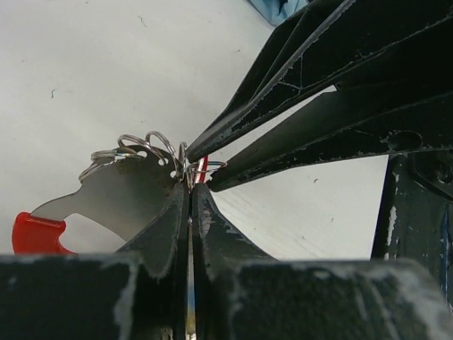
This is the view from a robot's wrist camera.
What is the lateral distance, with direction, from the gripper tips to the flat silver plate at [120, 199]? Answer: My estimate is 2.9 centimeters left.
